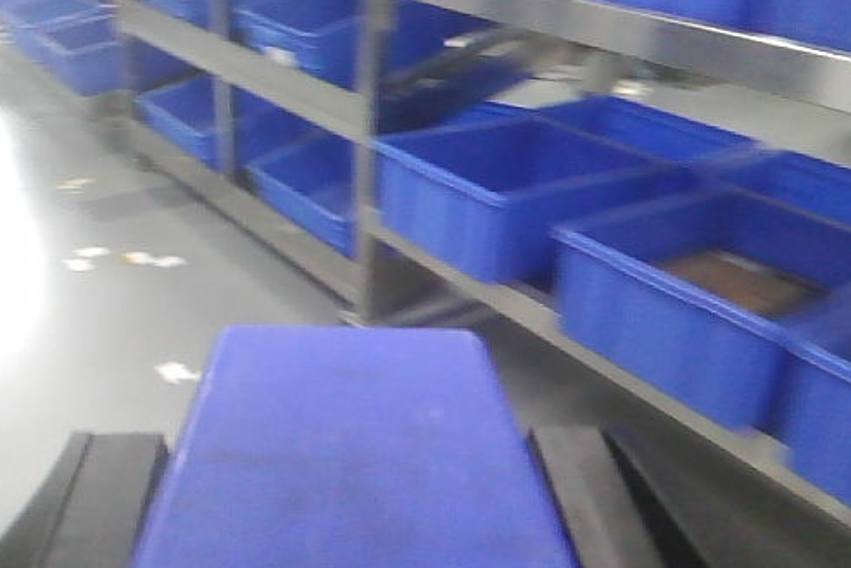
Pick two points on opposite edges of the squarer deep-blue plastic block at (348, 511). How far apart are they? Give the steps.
Actual size ≈ 4.6 cm
Opposite edges: (151, 511), (556, 511)
Size in pixels = 556 - 151 = 405 px
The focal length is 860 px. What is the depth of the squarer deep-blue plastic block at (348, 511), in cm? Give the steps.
Distance from the camera = focal length × actual size / size in pixels = 860 × 4.6 / 405 = 9.8 cm
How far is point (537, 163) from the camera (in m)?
1.878
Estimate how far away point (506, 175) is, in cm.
188.3
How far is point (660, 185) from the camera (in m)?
1.652
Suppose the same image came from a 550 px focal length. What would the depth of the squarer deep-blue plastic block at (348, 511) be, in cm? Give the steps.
Distance from the camera = focal length × actual size / size in pixels = 550 × 4.6 / 405 = 6.2 cm
